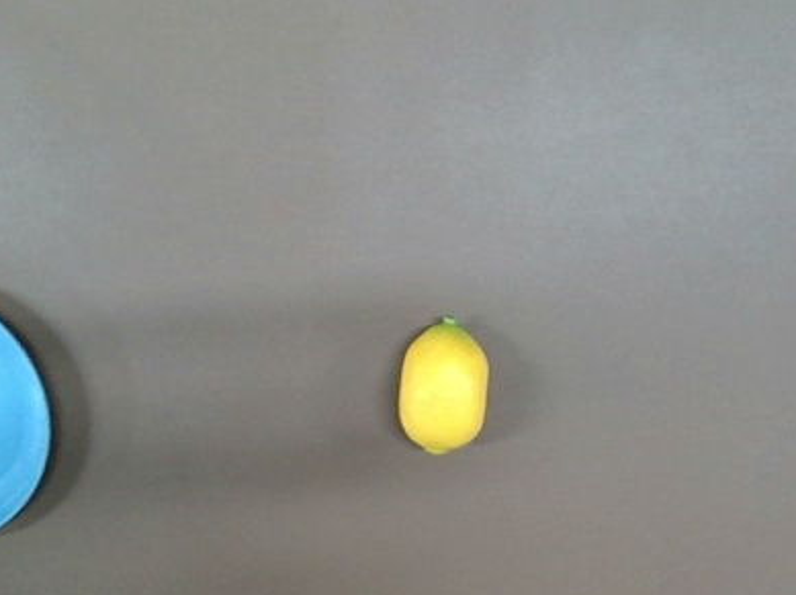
> Planning a pinch grasp: is the lemon narrower than the 80mm finger gap?
yes
> How long is the lemon in mm? Just the number.
90
> Say the depth of the lemon. In mm, please. Just the number.
513
